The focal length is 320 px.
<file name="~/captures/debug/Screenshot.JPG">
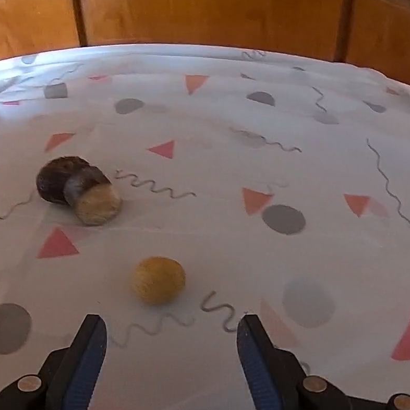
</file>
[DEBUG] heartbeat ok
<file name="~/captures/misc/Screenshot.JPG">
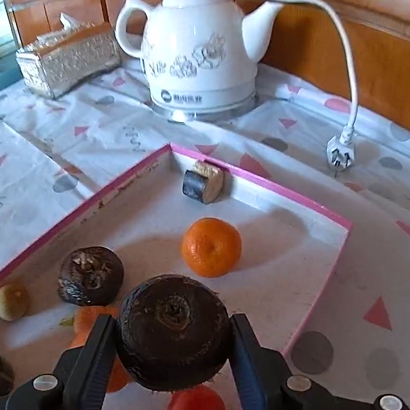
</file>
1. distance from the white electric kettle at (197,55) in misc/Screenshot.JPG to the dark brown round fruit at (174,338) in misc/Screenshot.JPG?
32.2 centimeters
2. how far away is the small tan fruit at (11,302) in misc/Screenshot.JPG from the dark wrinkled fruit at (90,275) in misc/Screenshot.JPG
6.3 centimeters
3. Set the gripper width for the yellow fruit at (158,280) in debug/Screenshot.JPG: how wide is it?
2.6 centimeters
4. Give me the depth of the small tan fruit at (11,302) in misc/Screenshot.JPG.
20.5 centimeters
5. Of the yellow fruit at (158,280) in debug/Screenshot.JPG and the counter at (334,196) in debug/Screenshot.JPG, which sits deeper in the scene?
The counter
